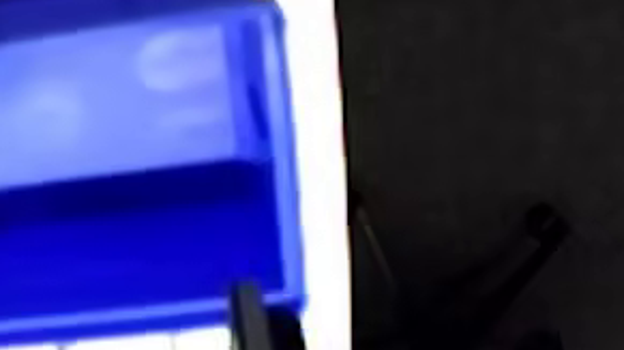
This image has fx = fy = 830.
* **direct distance the spot at pixel 402,200–the spot at pixel 288,157 (metres):** 1.20
* **farther one between the spot at pixel 425,280 and the spot at pixel 288,157:** spot at pixel 425,280
* **depth of the spot at pixel 221,318 (metres):** 0.26
* **Euclidean the spot at pixel 123,241–the spot at pixel 472,65 (metres):** 1.12
* **camera range to the spot at pixel 459,194 (metres):** 1.44
* **range to the spot at pixel 402,200 (metres):** 1.43
* **depth at the spot at pixel 123,241 (metres):** 0.29
* **the spot at pixel 472,65 z-depth (metres):** 1.34
